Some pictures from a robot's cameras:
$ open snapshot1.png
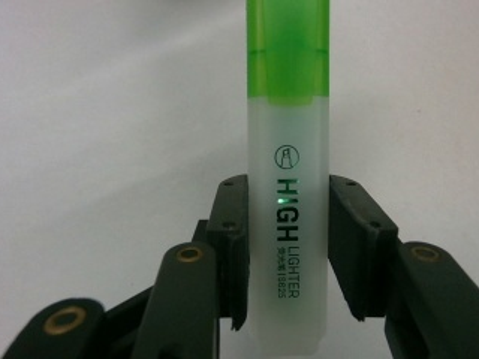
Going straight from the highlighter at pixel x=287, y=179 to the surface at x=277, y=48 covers 3 cm.
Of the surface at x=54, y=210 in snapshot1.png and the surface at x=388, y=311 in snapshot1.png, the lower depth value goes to the surface at x=388, y=311 in snapshot1.png.
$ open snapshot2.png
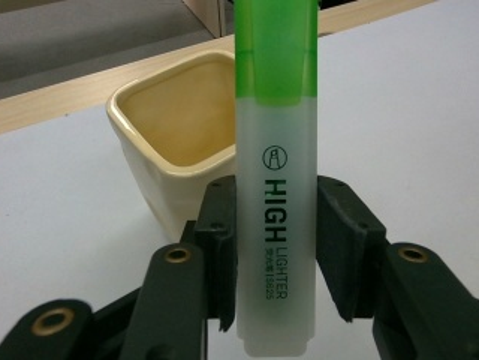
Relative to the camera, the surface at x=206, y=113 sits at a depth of 22 cm.
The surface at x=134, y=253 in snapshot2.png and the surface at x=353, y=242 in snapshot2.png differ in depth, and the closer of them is the surface at x=353, y=242 in snapshot2.png.
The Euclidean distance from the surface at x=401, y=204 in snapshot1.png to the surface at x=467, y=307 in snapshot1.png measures 12 cm.
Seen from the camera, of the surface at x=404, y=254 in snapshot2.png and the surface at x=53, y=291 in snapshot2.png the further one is the surface at x=53, y=291 in snapshot2.png.
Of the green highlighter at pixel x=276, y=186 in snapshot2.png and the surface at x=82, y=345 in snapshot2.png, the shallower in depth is the surface at x=82, y=345 in snapshot2.png.
